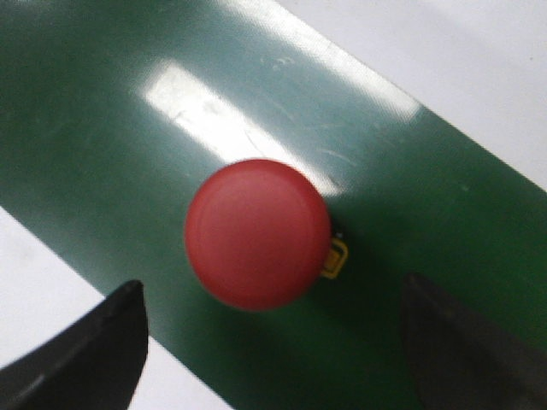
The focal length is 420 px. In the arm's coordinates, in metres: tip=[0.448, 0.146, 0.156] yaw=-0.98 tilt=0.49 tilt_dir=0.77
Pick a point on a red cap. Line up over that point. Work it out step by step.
Red cap: at (256, 232)
Going straight down, the gripper lands at: (281, 310)
Gap right in the image: about -0.005 m
Gap up in the image: about 0.021 m
Image right, in the arm's axes = (cos(yaw), sin(yaw)) = (cos(-0.98), sin(-0.98)) = (0.557, -0.830)
Image up, in the arm's axes = (-sin(yaw), cos(yaw)) = (0.830, 0.557)
Move = gap right * image right + gap up * image up = -0.005 * (0.557, -0.830) + 0.021 * (0.830, 0.557) = (0.015, 0.016) m
New position = tip + move = (0.448, 0.146) + (0.015, 0.016) = (0.463, 0.162) m
Distance to move = sqrt(0.015^2 + 0.016^2) = 0.022 m
Lined up already (within 0.02 m)? 0.022 >= 0.02, so no
